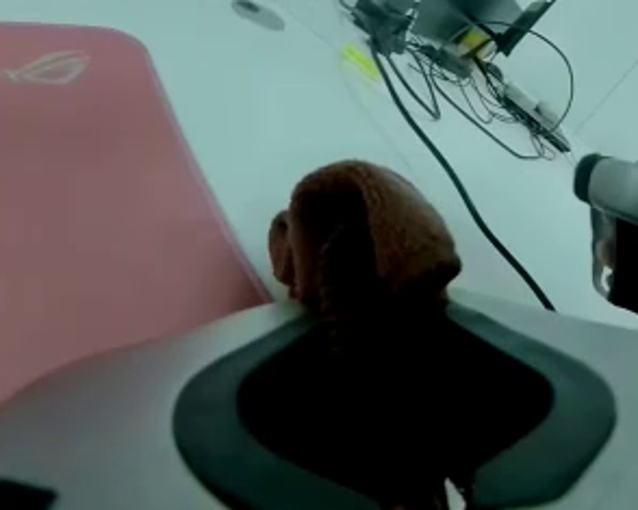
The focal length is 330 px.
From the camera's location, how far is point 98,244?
126 mm

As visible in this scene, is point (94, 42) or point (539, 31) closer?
point (94, 42)

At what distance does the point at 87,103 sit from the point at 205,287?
115 millimetres

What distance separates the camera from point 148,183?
0.149 metres

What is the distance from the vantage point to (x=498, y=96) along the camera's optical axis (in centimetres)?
63.8

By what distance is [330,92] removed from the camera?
279 mm

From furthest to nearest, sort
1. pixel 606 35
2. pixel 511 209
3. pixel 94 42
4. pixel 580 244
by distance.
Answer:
pixel 606 35 > pixel 580 244 > pixel 511 209 > pixel 94 42

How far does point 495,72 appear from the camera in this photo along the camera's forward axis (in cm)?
80.6

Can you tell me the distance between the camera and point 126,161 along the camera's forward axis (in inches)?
5.80

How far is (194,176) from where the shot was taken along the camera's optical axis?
0.533ft

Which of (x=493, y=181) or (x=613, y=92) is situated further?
(x=613, y=92)

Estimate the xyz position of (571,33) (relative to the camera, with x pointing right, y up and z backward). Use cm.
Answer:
(108.6, 88.7, -91.4)

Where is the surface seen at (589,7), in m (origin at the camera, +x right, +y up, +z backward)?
(1.139, 0.972, -0.808)

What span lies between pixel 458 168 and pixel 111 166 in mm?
305

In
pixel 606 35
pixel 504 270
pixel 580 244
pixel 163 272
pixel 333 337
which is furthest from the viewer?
pixel 606 35

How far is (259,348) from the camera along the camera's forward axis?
8.1cm

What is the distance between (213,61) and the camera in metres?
0.220

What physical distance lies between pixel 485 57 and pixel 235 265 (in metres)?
0.994

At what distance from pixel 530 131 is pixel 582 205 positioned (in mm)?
226

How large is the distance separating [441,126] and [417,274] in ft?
1.116

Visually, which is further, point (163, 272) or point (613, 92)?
point (613, 92)

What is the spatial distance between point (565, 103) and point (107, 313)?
164.1 centimetres

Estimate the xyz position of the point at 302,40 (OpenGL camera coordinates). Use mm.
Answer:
(-27, 235, -315)
